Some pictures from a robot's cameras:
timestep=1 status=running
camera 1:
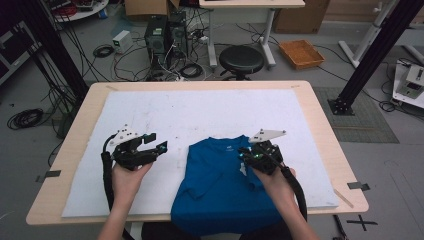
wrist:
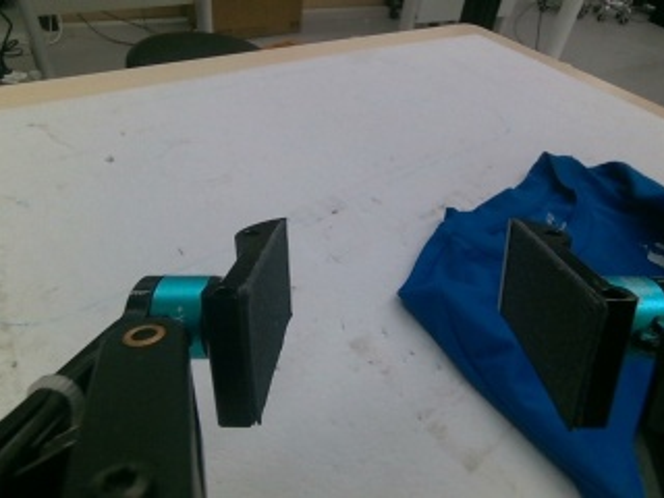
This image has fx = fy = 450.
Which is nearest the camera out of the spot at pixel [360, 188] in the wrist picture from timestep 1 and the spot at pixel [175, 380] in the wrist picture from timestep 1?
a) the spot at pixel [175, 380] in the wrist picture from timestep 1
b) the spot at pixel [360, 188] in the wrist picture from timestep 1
a
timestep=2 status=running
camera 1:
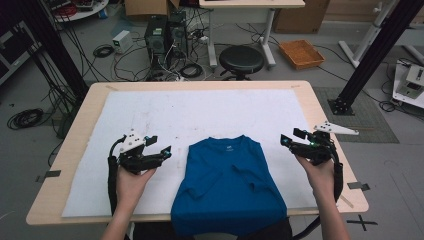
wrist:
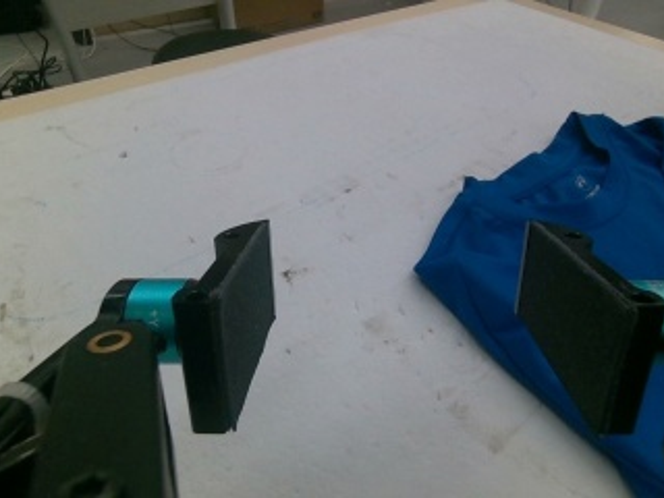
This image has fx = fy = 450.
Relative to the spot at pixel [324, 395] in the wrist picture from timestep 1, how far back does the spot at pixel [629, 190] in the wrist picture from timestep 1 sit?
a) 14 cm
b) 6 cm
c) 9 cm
a
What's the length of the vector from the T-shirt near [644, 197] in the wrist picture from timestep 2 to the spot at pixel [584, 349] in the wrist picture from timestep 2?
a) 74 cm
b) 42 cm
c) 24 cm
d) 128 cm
c
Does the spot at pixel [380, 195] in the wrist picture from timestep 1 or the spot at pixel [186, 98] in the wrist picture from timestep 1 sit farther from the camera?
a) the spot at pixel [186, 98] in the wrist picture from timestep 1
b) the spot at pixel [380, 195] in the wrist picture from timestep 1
a
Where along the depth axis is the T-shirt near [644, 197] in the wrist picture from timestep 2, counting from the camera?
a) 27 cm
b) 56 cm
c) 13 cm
a
